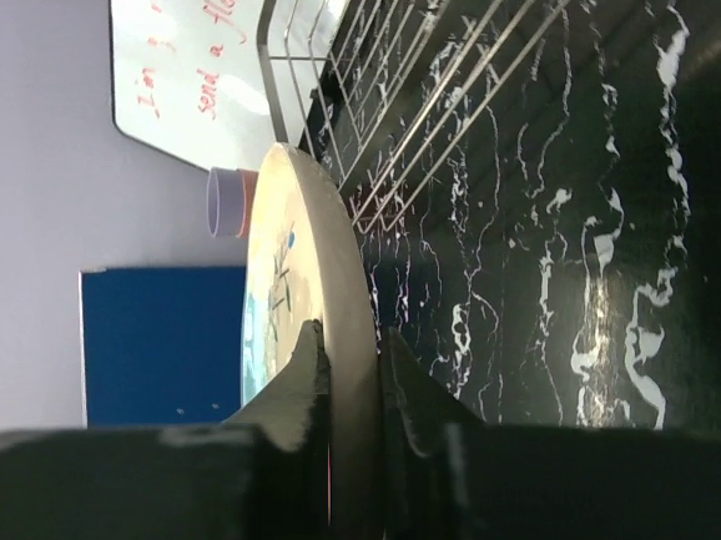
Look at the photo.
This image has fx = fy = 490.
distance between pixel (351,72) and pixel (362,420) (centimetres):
58
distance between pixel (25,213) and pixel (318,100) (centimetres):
49
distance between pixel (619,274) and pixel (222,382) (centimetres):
65
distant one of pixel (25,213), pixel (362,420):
pixel (25,213)
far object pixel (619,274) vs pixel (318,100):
pixel (318,100)
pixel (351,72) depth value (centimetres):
61
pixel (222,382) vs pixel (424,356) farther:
pixel (222,382)
